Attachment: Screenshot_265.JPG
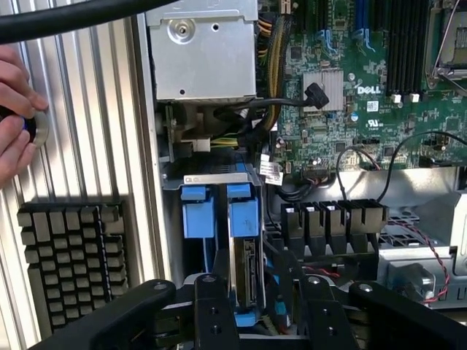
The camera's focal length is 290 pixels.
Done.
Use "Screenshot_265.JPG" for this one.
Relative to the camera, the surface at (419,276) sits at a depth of 8.9 inches.
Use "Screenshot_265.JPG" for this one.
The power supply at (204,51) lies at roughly 6.8 inches from the camera.
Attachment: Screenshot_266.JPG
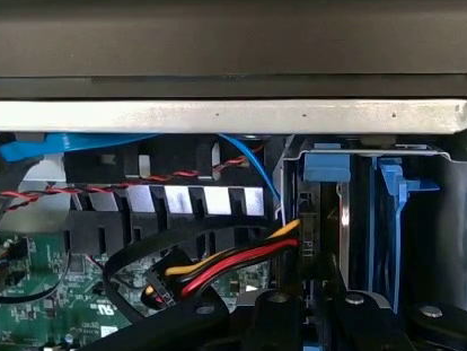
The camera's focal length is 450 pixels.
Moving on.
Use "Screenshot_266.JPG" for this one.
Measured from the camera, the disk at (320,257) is 6.5 inches away.
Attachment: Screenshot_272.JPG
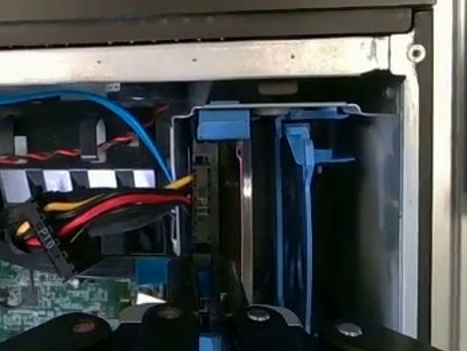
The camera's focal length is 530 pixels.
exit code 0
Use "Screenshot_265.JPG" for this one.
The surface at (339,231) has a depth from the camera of 10.9 inches.
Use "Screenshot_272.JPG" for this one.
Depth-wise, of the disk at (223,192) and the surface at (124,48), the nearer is the surface at (124,48).
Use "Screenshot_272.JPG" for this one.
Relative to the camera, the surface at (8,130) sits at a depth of 8.4 inches.
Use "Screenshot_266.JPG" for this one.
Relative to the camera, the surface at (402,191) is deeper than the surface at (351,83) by 1.0 inches.
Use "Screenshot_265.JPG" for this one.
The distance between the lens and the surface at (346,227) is 11.1 inches.
